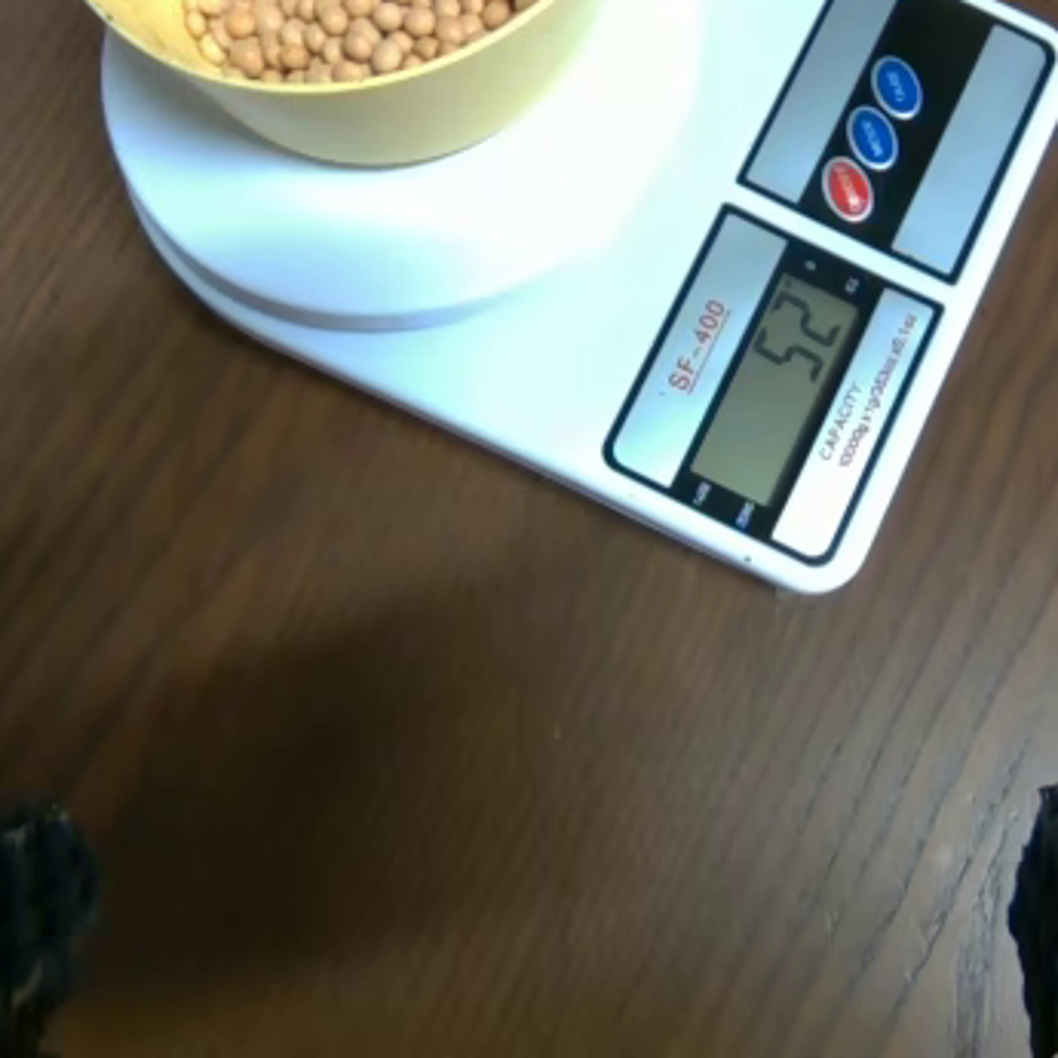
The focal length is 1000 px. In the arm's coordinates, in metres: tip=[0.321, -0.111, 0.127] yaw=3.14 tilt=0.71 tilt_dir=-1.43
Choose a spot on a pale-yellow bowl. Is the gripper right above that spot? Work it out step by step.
Pale-yellow bowl: pixel (403, 93)
Where the gripper would land: (625, 802)
Offset right in the image: about -0.034 m
Offset up in the image: about 0.124 m
Image right, in the arm's axes = (cos(yaw), sin(yaw)) = (cos(3.14), sin(3.14)) = (-1.000, 0.002)
Image up, in the arm's axes = (-sin(yaw), cos(yaw)) = (-0.002, -1.000)
Move = offset right * image right + offset up * image up = -0.034 * (-1.000, 0.002) + 0.124 * (-0.002, -1.000) = (0.034, -0.124) m
Target = tip + move = (0.321, -0.111) + (0.034, -0.124) = (0.355, -0.235) m
Distance to move = sqrt(0.034^2 + (-0.124)^2) = 0.129 m
Lined up (within 0.02 m)? 0.129 >= 0.02, so no
